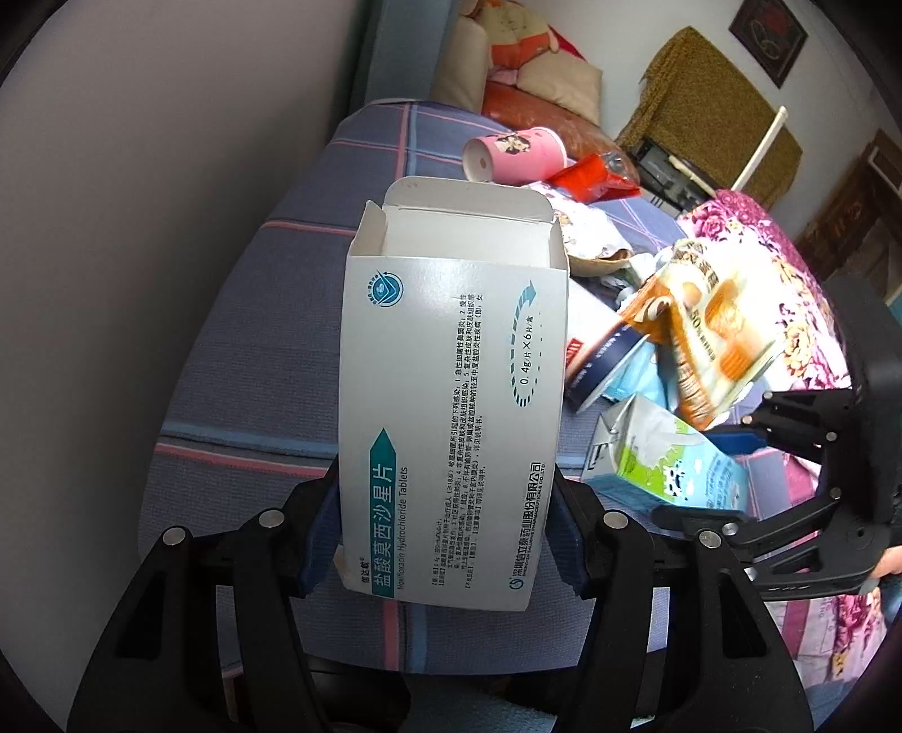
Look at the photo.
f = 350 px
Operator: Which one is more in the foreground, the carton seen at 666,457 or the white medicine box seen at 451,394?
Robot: The white medicine box.
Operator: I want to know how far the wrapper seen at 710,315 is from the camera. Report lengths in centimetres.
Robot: ~16.5 centimetres.
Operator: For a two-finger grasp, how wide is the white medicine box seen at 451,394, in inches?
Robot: ~2.3 inches.
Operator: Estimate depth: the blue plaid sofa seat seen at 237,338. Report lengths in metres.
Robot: ~0.160 metres.
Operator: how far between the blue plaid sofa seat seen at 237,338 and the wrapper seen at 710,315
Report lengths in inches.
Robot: ~10.8 inches.
